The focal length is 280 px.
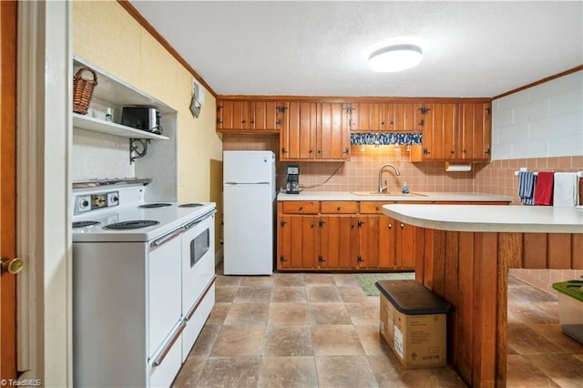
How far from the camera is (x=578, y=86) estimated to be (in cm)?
275

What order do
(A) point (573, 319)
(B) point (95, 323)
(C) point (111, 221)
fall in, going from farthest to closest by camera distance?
(A) point (573, 319)
(C) point (111, 221)
(B) point (95, 323)

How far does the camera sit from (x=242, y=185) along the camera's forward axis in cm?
344

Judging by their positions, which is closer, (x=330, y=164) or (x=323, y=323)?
(x=323, y=323)

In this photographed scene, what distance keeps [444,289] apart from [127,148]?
8.71 ft

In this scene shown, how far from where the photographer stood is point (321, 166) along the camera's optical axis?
419cm

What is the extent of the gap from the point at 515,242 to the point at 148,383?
198 cm

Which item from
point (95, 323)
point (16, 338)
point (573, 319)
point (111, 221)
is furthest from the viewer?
point (573, 319)

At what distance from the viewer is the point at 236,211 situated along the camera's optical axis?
3459 millimetres

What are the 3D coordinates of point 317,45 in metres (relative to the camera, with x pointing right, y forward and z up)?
(0.21, 2.32, 1.22)

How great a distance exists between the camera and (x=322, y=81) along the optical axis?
10.4ft

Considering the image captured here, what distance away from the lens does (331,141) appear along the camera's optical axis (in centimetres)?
384

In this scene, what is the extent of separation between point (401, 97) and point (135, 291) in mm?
3728

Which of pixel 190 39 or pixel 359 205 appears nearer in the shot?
pixel 190 39

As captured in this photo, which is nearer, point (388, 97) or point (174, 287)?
point (174, 287)

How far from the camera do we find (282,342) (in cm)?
208

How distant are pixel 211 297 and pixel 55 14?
215 centimetres

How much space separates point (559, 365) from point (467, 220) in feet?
4.31

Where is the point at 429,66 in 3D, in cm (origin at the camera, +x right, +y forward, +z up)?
(133, 274, 123)

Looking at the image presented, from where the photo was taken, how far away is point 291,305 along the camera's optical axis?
106 inches

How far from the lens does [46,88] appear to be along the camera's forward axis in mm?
1090

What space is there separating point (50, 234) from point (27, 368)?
510 mm

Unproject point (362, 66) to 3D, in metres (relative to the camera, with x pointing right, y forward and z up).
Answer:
(0.68, 2.73, 1.23)
